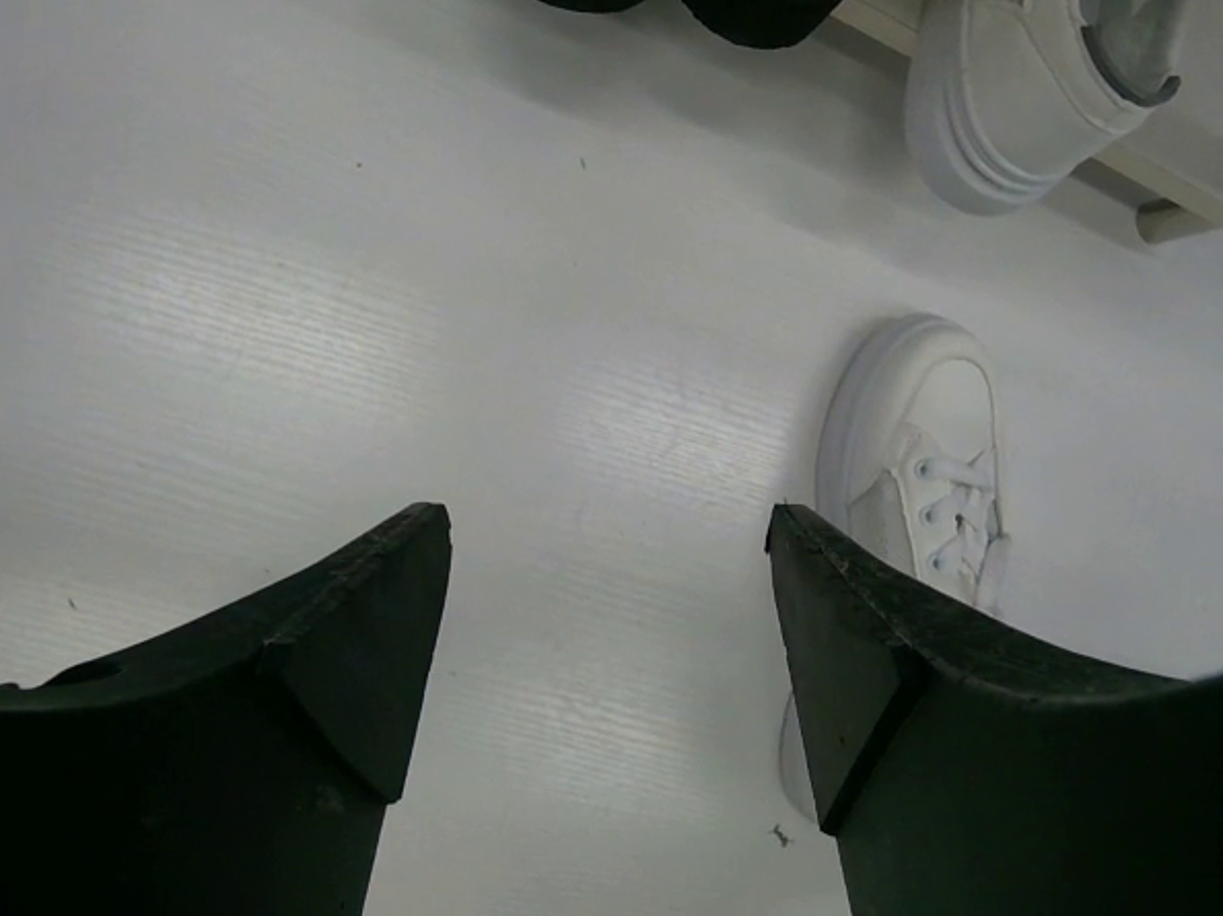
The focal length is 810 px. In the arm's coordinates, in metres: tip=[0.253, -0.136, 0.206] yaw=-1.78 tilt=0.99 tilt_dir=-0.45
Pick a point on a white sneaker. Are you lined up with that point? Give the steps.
White sneaker: at (1053, 29)
Where the gripper would land if lowered straight down: (468, 499)
Offset right in the picture ≈ 0.175 m
Offset up in the picture ≈ 0.158 m
Picture right, in the arm's axes = (cos(yaw), sin(yaw)) = (cos(-1.78), sin(-1.78)) = (-0.208, -0.978)
Picture up, in the arm's axes = (-sin(yaw), cos(yaw)) = (0.978, -0.208)
Move = offset right × picture right + offset up × picture up = 0.175 × (-0.208, -0.978) + 0.158 × (0.978, -0.208) = (0.118, -0.204) m
Target = tip + move = (0.253, -0.136) + (0.118, -0.204) = (0.371, -0.340) m
Length of the move = √(0.118² + (-0.204)²) = 0.236 m
Lined up (within 0.02 m)? 0.236 ≥ 0.02, so no
